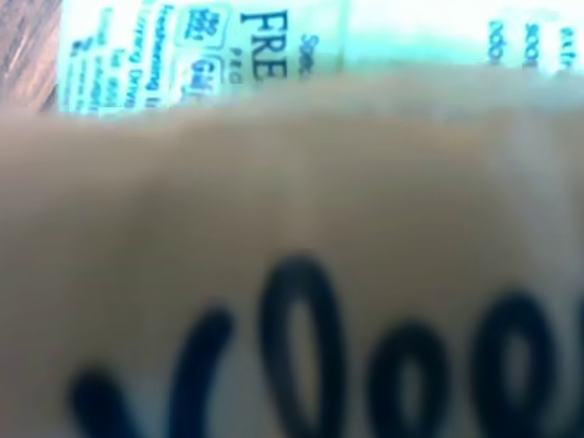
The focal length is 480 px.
**What is the distance between the camera and point (x=265, y=313) in millimeters?**
About 102 mm

**Would point (x=156, y=60) be more than 61 mm from the camera in this shot? Reply YES or NO.**
YES

**Based on this photo, what's the distance between point (x=265, y=313) and point (x=16, y=53) in millimeters?**
About 103 mm

**the depth at point (x=318, y=91) in millimeters?**
About 127 mm

**How far would I have to move to get from point (x=308, y=16) to point (x=141, y=109) in a straight line in millimeters?**
About 50 mm

**the depth at point (x=141, y=109) in millimeters?**
About 132 mm

